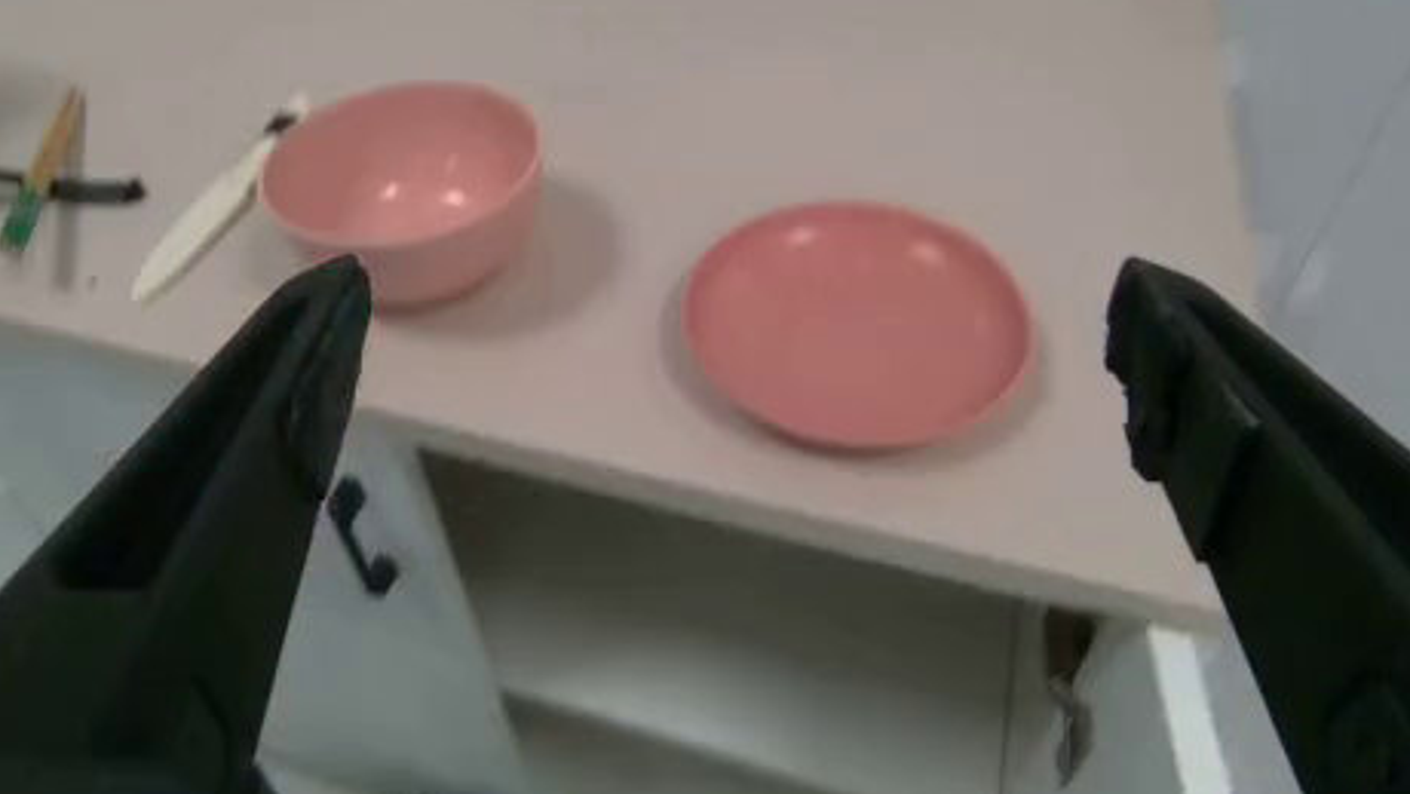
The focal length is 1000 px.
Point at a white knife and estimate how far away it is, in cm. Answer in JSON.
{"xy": [228, 194], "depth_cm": 60.2}
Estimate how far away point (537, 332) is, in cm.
52.0
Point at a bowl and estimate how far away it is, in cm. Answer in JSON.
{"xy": [396, 179], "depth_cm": 57.3}
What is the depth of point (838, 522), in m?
0.432
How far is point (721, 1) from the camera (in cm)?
75.3
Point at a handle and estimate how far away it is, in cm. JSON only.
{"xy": [378, 571], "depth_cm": 61.9}
